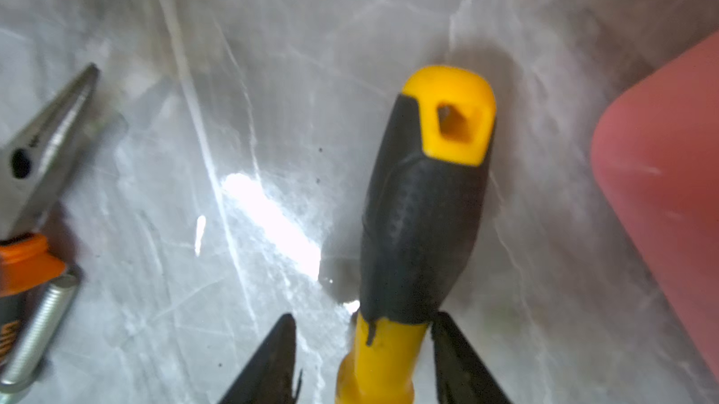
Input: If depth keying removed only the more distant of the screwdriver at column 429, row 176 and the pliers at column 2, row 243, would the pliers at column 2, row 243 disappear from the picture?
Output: Yes.
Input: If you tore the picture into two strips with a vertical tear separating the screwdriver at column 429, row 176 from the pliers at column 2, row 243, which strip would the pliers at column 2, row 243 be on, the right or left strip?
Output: Left.
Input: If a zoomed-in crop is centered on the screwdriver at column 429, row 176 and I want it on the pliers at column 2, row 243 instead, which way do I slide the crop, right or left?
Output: Left.
